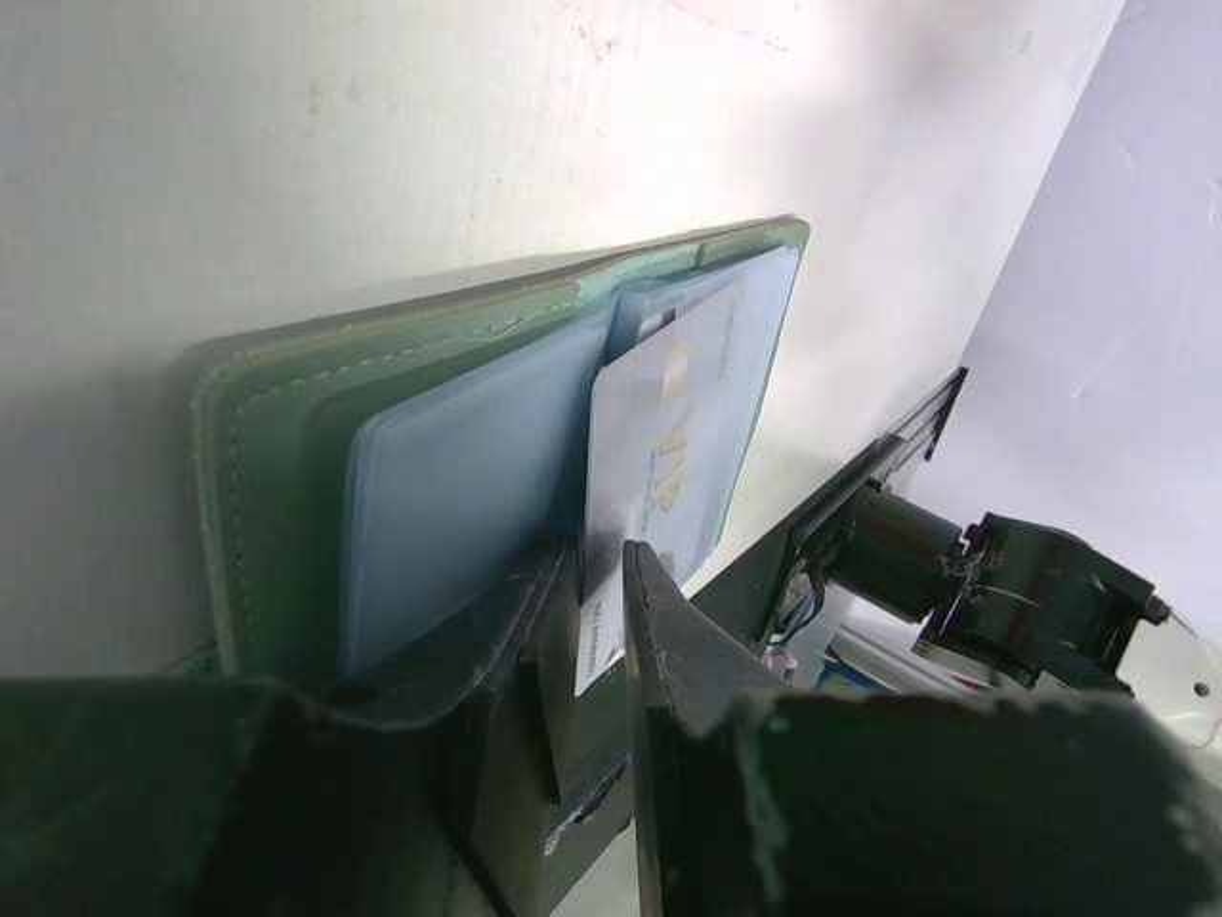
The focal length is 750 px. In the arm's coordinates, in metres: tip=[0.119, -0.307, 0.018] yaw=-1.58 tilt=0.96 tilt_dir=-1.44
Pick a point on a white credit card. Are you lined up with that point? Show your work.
White credit card: at (673, 415)
Spot straight below the gripper: (596, 547)
Gap right in the picture ≈ 0.026 m
Gap up in the picture ≈ 0.015 m
Picture right, in the arm's axes = (cos(yaw), sin(yaw)) = (cos(-1.58), sin(-1.58)) = (-0.009, -1.000)
Picture up, in the arm's axes = (-sin(yaw), cos(yaw)) = (1.000, -0.009)
Move = gap right * picture right + gap up * picture up = 0.026 * (-0.009, -1.000) + 0.015 * (1.000, -0.009) = (0.015, -0.026) m
New position = tip + move = (0.119, -0.307) + (0.015, -0.026) = (0.134, -0.333) m
Distance to move = sqrt(0.015^2 + (-0.026)^2) = 0.030 m
Lined up (within 0.02 m)? 0.030 >= 0.02, so no
